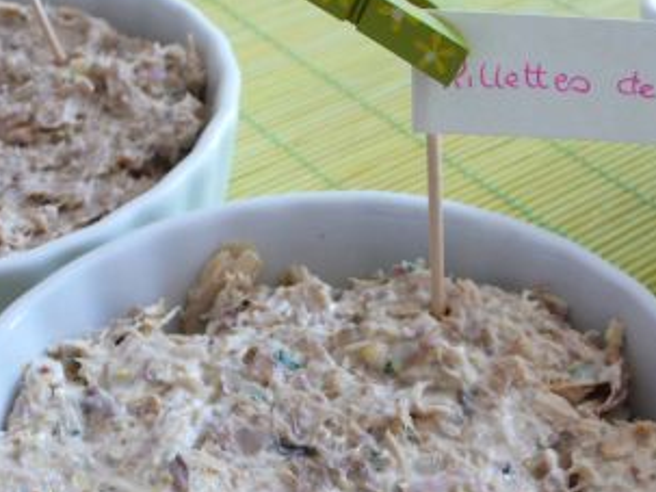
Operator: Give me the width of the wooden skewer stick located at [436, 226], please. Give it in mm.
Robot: 2
